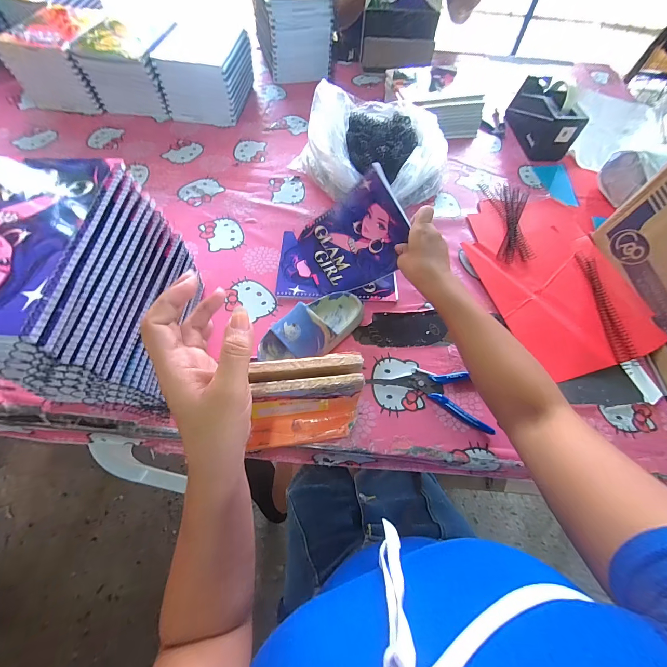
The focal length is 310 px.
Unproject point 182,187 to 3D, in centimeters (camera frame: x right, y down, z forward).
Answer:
(-30.4, -29.4, 61.5)

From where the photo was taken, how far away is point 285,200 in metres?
0.61

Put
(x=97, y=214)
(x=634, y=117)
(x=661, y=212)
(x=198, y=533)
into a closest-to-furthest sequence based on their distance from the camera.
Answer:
1. (x=198, y=533)
2. (x=97, y=214)
3. (x=661, y=212)
4. (x=634, y=117)

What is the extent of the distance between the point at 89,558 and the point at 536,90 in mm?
1829

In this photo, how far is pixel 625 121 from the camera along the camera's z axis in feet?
2.83

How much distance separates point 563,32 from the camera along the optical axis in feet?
4.50

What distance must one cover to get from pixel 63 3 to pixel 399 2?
84.9 centimetres

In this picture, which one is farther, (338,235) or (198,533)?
(338,235)

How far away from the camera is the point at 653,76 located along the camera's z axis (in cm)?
146.2

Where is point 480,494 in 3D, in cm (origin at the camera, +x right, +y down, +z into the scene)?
(54.2, 59.2, 112.7)

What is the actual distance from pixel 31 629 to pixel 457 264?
1.67 m

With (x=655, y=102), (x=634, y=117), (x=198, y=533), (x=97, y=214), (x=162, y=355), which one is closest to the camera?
(x=162, y=355)

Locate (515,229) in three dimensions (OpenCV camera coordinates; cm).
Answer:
(34.0, -19.4, 57.2)

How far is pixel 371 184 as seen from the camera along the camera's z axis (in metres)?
0.46

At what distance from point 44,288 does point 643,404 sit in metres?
0.70

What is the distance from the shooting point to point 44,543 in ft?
3.47

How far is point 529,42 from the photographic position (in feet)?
4.65

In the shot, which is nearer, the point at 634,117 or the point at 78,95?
the point at 78,95

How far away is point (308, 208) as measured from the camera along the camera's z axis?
60.3 centimetres

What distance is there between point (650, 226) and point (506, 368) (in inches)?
16.33

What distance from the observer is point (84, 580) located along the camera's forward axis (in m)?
0.98

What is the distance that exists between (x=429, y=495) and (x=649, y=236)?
54.9 cm

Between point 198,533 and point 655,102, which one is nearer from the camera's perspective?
point 198,533
